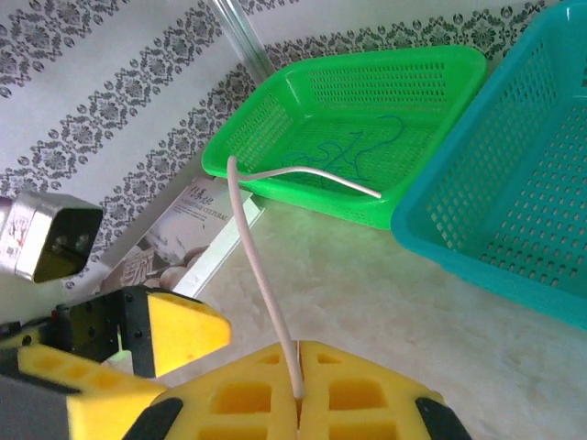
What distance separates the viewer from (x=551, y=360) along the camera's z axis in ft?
0.944

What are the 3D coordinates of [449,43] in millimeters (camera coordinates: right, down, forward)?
(223, -258, 511)

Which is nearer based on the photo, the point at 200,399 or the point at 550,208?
the point at 200,399

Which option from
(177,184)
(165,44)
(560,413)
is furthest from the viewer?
(177,184)

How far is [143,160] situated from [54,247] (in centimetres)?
53.2

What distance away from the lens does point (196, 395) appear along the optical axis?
0.212ft

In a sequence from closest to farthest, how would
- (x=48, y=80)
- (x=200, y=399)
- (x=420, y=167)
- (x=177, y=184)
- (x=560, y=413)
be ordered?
(x=200, y=399) → (x=560, y=413) → (x=420, y=167) → (x=48, y=80) → (x=177, y=184)

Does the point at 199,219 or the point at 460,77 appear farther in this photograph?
the point at 199,219

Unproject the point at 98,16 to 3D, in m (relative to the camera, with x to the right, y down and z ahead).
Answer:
(-0.309, -0.328, 0.566)

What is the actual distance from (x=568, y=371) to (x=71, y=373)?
0.337 m

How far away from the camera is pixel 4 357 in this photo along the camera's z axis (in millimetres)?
139

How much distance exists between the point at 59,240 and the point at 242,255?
14.05 inches

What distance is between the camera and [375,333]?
370 mm

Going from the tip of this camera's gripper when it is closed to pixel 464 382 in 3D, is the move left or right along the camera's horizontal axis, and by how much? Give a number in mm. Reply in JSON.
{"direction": "right", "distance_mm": 146}

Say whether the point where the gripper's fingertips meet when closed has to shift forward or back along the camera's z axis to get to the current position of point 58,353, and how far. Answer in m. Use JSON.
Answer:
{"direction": "forward", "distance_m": 0.058}

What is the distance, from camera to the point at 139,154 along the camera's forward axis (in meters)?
0.665

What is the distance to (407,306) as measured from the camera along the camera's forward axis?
0.371 meters

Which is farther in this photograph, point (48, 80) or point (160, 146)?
point (160, 146)

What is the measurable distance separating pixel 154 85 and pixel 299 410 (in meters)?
0.703

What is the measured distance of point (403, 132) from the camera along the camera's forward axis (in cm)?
52.9

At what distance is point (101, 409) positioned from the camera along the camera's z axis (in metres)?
0.126

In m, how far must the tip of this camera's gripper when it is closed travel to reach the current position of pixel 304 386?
0.026

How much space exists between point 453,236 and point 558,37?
9.92 inches

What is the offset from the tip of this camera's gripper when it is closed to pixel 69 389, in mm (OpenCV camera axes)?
(-81, 24, 35)

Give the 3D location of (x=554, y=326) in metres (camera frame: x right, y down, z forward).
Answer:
(0.220, 0.087, 0.301)

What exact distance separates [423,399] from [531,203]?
38.5 cm

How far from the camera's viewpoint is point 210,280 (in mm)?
532
